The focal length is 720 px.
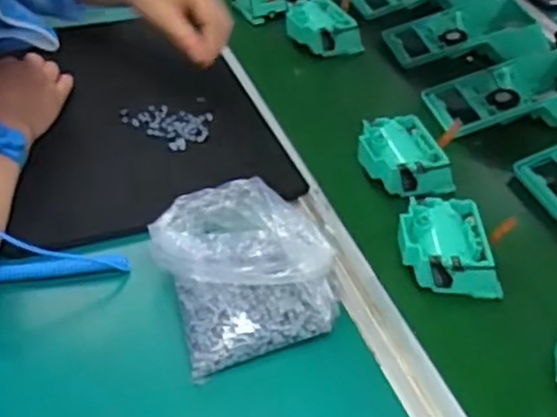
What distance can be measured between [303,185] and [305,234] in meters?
0.108

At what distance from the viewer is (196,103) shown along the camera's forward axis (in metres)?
0.724

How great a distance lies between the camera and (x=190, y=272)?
1.680 ft

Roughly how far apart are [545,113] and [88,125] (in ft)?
1.525

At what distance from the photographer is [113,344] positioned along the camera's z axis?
549 millimetres

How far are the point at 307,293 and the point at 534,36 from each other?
0.530 metres

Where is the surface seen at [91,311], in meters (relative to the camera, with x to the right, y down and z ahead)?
(-0.141, 0.078, 0.549)

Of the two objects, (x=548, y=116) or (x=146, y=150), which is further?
(x=548, y=116)

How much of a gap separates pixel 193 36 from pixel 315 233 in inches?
9.52

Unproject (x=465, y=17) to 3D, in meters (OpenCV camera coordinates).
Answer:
(0.237, -0.242, 0.904)

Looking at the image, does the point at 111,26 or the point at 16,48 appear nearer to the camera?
the point at 16,48

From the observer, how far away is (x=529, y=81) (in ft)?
2.635

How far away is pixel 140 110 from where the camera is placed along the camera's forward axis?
27.40 inches

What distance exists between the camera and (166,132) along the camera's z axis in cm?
67.7

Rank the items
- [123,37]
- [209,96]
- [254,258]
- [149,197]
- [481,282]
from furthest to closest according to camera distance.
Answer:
[123,37], [209,96], [149,197], [481,282], [254,258]

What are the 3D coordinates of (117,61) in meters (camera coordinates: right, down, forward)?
(-0.177, -0.162, 0.798)

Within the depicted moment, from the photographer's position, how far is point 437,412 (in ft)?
1.556

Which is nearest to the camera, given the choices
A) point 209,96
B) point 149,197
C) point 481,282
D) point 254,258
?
point 254,258

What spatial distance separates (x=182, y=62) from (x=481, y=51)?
1.178 ft

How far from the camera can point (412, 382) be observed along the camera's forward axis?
0.491m

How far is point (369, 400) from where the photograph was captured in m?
0.482

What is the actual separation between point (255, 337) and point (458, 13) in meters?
0.587

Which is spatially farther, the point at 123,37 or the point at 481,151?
the point at 123,37
